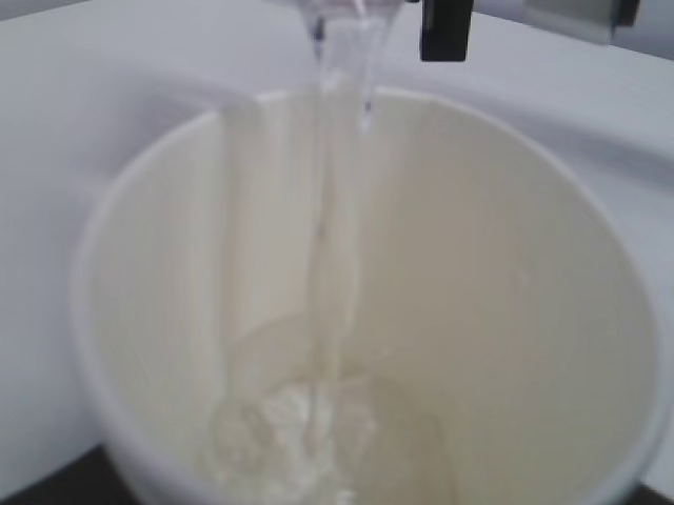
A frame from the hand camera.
Prompt: distance camera pixel 536,53
Response: 474 millimetres.

Prompt: What distance is pixel 38,217 from the camera at?
Response: 217 millimetres.

Prompt: What's the depth of pixel 35,124 in this frame?
Response: 279 millimetres.

Prompt: Give me the range from the camera to pixel 637,45.
Response: 538 millimetres.

Prompt: What distance separates pixel 672,159 from the camera?
Response: 323 millimetres.

Prompt: In this image, is pixel 433,74 over 920 millimetres away from the camera? (yes/no)
Response: No.

Prompt: At what distance from the camera does pixel 192,28 appear?
Response: 434 millimetres.

